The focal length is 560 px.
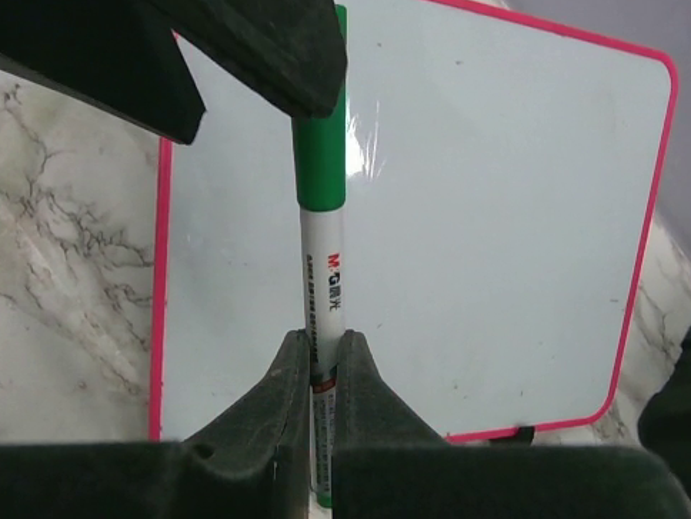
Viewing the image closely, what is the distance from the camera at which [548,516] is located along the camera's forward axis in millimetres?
34

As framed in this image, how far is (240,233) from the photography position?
296mm

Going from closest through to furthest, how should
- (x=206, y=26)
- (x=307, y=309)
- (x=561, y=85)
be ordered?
(x=206, y=26)
(x=307, y=309)
(x=561, y=85)

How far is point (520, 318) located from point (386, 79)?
0.614ft

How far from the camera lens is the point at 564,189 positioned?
1.235 ft

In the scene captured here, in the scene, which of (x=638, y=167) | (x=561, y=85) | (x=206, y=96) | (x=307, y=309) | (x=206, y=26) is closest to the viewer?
(x=206, y=26)

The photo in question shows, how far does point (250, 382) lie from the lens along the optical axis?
12.42 inches

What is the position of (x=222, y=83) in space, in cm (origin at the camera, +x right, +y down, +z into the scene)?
(-6.0, -8.6, 27.6)

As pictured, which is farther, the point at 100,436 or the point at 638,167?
the point at 638,167

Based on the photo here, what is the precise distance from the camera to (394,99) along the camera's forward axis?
314 mm

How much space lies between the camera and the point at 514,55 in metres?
0.339

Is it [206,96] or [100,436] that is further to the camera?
[100,436]

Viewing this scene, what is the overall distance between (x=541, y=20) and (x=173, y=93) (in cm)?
27.8

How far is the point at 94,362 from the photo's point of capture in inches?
13.15

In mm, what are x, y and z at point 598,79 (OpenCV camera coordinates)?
(167, -119, 367)

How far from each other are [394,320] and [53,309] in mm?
205

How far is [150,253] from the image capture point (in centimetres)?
36.9

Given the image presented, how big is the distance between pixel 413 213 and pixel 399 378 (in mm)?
105

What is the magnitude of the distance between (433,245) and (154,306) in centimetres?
16.5

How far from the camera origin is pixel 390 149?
32.0 centimetres

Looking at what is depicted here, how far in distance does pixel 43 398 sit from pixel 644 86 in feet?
1.420

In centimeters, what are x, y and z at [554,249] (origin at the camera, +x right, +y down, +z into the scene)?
(14.4, -0.7, 38.5)

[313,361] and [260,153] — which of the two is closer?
[313,361]
